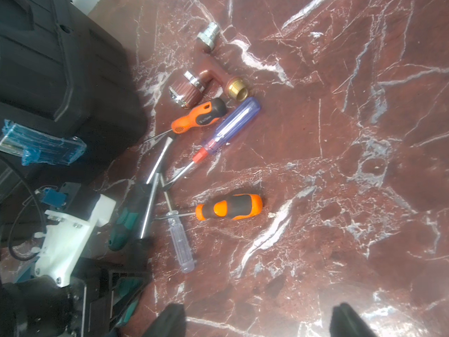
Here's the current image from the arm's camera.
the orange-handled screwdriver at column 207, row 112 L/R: Left
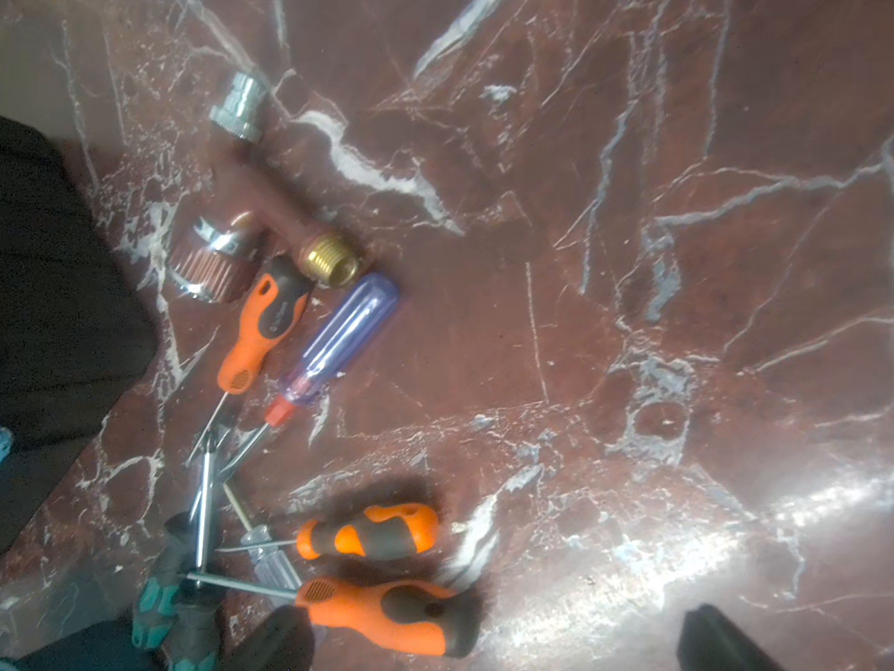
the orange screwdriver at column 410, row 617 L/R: Left
